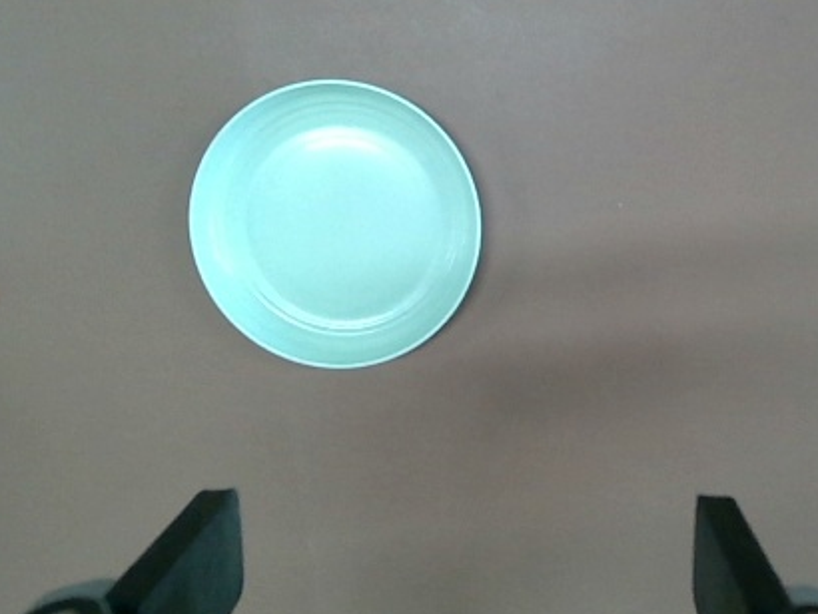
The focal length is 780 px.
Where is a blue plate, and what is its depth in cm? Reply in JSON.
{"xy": [332, 208], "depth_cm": 54.4}
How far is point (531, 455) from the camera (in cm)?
57.2
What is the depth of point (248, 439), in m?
0.572
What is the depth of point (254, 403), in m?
0.568
